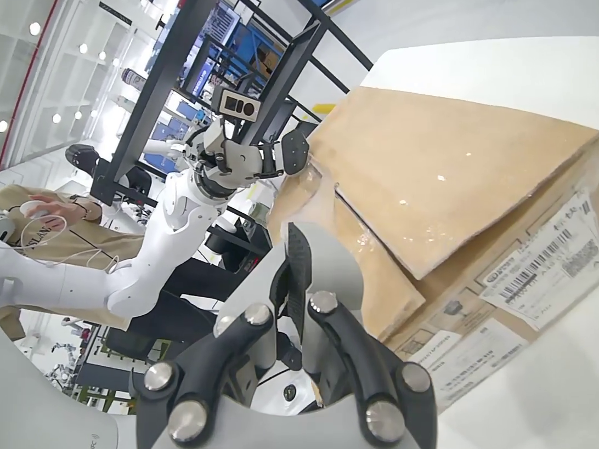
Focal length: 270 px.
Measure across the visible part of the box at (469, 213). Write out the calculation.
Real size ~ 33.4 cm
Opposite edges: (360, 88), (560, 317)
Size in pixels = sqrt((560 - 360)**2 + (317 - 88)**2) = 304 px
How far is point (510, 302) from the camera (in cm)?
19.1
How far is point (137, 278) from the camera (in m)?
0.547
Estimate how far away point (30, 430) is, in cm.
32.8
